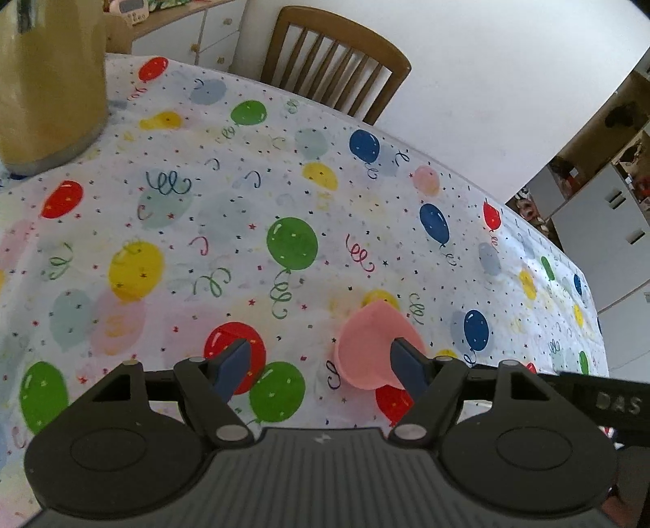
**For the log: distance between the surface at (x=268, y=50) and the small pink heart-shaped dish seen at (x=372, y=345)? A rough figure will do.**
Best guess: 40 inches.

**Of the small pink heart-shaped dish seen at (x=372, y=345) and the balloon-print tablecloth seen at (x=244, y=211), is the latter farther from the camera? (Y/N)**
Y

**Compared with the wooden chair seen at (x=337, y=61), is the surface at (x=257, y=228) farther from the camera? (Y/N)**
N

**Give the 3D distance separating the balloon-print tablecloth seen at (x=244, y=211) and the wooden chair seen at (x=337, y=61). A rough figure will do.**
About 34 inches.

**depth from camera for the surface at (x=506, y=185)
A rough figure will do.**
I'd estimate 44 inches.

**Depth of the surface at (x=211, y=90) from the viewer? A rough figure will do.**
The surface at (x=211, y=90) sits about 12 inches away.

**Depth-wise, which is further back, the surface at (x=480, y=352) or the surface at (x=268, y=50)?**
It's the surface at (x=268, y=50).

